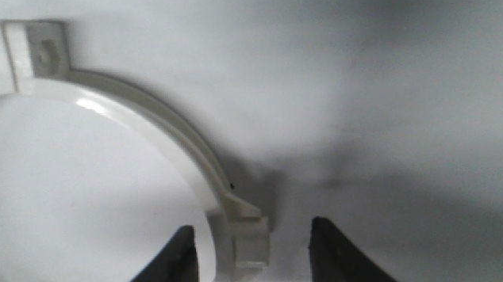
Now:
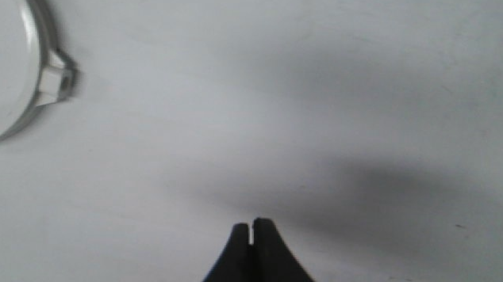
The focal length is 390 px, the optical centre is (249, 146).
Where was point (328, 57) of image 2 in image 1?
out of view
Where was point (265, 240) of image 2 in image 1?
on the gripper
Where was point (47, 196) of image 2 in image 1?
out of view
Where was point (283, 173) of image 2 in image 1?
out of view
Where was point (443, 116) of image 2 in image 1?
out of view
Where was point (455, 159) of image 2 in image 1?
out of view
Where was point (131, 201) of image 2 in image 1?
out of view
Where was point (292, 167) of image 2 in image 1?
out of view
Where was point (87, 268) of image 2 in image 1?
out of view
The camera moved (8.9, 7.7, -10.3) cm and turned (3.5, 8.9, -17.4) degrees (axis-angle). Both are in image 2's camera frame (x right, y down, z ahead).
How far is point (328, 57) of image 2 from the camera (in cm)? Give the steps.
In image 1: out of view, so can't triangulate
Estimated depth ≈ 23.9 cm
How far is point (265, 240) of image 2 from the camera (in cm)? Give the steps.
In image 1: it moves with the camera, so can't triangulate
Estimated depth ≈ 9.9 cm
